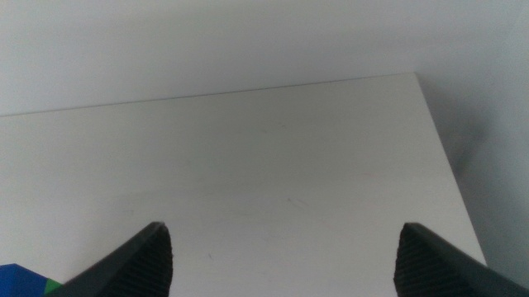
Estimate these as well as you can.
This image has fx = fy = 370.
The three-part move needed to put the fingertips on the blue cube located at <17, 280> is 248 millimeters to the left, 175 millimeters down and 197 millimeters forward.
